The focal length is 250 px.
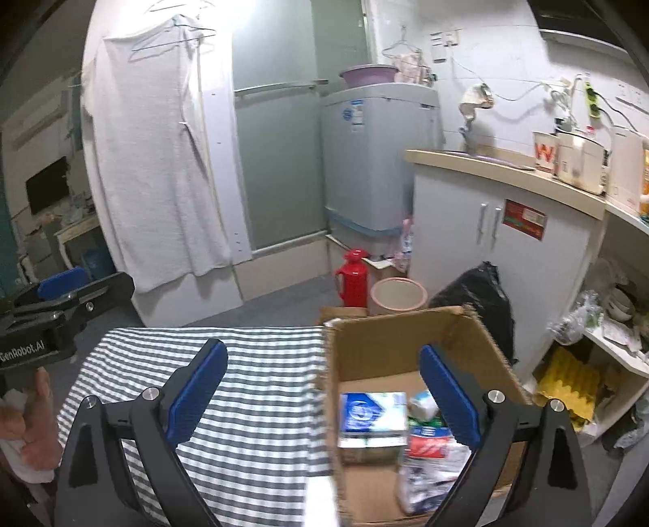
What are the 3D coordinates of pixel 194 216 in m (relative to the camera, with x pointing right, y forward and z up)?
(-0.599, 1.034, 0.260)

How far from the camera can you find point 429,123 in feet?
3.00

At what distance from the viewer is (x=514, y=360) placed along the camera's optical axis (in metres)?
0.65

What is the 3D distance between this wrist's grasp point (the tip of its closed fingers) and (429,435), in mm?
241

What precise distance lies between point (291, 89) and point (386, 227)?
2.869 ft

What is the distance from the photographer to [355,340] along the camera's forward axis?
1.188 feet

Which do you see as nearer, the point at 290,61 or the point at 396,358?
the point at 396,358

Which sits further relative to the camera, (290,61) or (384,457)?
(290,61)

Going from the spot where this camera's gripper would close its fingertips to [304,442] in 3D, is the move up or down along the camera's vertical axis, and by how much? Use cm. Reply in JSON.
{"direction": "down", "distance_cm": 19.1}

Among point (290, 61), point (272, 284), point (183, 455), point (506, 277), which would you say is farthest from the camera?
point (272, 284)

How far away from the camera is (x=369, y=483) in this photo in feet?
0.81

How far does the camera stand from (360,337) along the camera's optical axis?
0.36m

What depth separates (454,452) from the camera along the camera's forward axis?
0.22 meters

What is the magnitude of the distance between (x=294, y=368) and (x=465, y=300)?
585 mm

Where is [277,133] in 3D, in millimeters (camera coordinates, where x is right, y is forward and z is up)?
(-238, 1126, 711)

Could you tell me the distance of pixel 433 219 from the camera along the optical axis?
87.6 cm

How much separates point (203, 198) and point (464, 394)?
1.20 m

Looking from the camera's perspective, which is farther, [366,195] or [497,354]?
[366,195]

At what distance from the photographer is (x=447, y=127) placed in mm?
1015

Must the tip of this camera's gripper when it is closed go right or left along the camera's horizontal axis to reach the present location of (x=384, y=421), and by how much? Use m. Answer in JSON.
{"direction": "right", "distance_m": 0.066}

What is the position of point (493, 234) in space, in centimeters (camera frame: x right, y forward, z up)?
(53.5, 65.7, 12.1)

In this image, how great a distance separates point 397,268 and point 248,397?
935 millimetres

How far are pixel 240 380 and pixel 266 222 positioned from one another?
3.488ft

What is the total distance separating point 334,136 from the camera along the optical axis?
3.494 ft

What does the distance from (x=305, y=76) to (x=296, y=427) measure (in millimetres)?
1471

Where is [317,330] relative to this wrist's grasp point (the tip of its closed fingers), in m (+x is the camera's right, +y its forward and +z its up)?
(-0.013, 0.343, -0.074)

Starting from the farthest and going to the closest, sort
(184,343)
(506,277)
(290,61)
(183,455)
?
(290,61) > (506,277) > (184,343) > (183,455)
